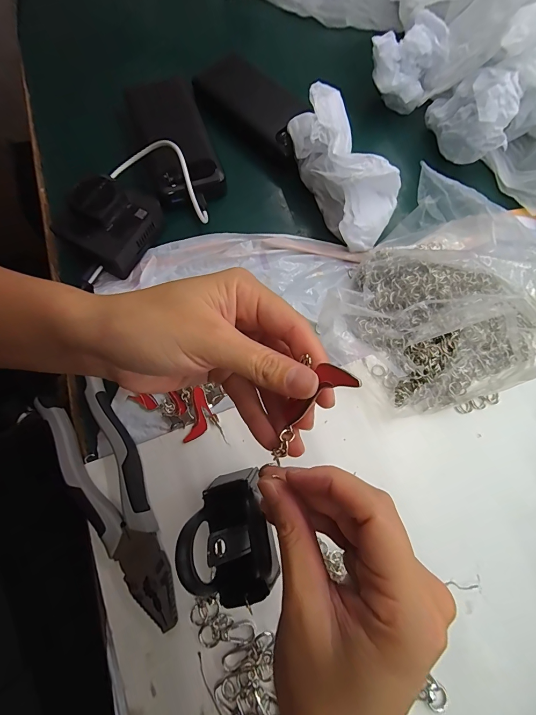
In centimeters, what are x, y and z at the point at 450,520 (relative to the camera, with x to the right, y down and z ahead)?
(14.7, 13.2, 26.9)

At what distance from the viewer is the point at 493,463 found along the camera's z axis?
286 mm

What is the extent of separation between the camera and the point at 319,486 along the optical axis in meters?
0.147

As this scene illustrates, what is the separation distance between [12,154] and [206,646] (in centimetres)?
83.0

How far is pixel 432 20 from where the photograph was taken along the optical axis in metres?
0.348

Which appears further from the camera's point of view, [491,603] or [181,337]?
[491,603]

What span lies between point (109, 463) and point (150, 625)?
120 mm

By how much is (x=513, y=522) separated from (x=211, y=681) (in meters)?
0.260

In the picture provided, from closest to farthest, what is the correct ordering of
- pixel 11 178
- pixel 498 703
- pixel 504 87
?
1. pixel 498 703
2. pixel 504 87
3. pixel 11 178

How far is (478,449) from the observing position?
0.942 ft

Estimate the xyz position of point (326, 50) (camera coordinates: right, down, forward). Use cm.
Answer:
(8.3, -43.4, 47.1)

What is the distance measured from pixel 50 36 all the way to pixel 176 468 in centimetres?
86.0

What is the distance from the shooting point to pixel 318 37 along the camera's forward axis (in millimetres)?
468

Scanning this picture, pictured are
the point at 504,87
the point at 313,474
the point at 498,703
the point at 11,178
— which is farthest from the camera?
the point at 11,178

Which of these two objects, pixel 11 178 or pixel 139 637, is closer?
pixel 139 637

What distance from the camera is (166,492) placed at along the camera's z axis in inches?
10.49

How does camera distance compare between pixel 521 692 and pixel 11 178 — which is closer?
pixel 521 692

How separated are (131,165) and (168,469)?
0.957 feet

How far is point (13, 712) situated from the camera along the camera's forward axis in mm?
218

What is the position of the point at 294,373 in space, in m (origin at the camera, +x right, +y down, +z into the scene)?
(0.012, 0.008, 0.158)

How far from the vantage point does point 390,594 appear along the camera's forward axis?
4.78 inches

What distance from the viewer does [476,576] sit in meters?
0.259

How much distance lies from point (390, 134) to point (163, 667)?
0.599m
